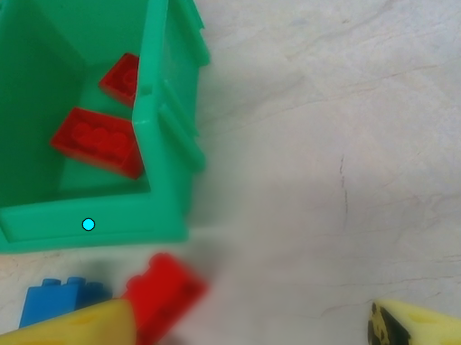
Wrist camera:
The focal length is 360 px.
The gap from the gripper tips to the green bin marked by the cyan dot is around 12.8 cm.
